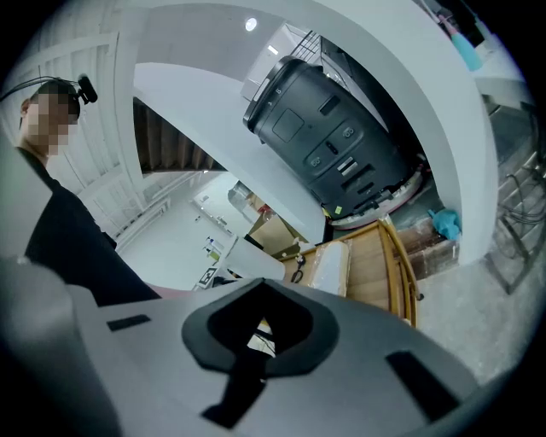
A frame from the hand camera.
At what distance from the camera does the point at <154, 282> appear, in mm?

The depth is 1946 millimetres.

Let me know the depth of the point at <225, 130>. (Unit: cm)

86.0 centimetres or so.

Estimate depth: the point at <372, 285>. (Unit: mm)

209 millimetres from the camera.

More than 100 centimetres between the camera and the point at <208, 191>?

yep

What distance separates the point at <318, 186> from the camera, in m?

Its depth is about 0.750 metres.

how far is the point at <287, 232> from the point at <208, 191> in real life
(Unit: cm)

Around 282.3 centimetres, point to point.

